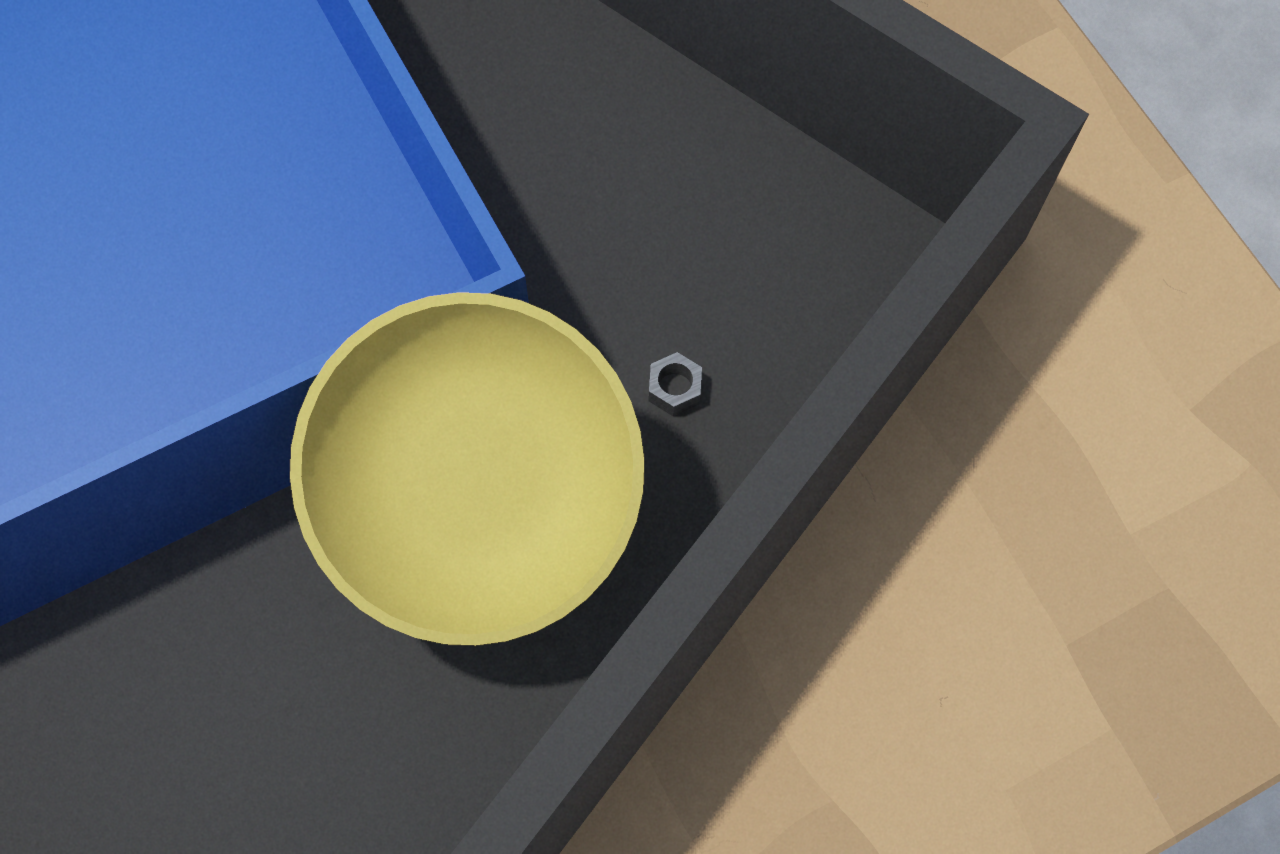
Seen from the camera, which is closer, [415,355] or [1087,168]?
[415,355]

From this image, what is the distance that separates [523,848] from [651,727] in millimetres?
84

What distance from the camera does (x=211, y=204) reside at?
1.657 ft

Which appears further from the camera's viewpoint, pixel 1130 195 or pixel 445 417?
pixel 1130 195

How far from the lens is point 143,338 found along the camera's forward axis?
487mm

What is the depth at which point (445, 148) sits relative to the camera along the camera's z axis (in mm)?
445

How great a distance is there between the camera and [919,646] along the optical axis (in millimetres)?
459

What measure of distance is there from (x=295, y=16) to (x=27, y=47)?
0.301ft

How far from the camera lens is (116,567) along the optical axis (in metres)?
0.461

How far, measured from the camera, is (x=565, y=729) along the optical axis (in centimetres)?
37.5

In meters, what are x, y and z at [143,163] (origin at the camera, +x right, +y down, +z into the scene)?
(-0.165, -0.088, 0.511)

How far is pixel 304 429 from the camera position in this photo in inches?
16.25

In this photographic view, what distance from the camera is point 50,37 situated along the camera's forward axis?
1.734ft

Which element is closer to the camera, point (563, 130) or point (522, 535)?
point (522, 535)

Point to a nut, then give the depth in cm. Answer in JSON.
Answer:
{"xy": [680, 368], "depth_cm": 48.3}

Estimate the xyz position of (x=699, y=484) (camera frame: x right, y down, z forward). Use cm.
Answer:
(1.8, 1.8, 47.4)

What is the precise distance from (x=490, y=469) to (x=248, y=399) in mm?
69

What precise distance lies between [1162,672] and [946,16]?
0.239 m
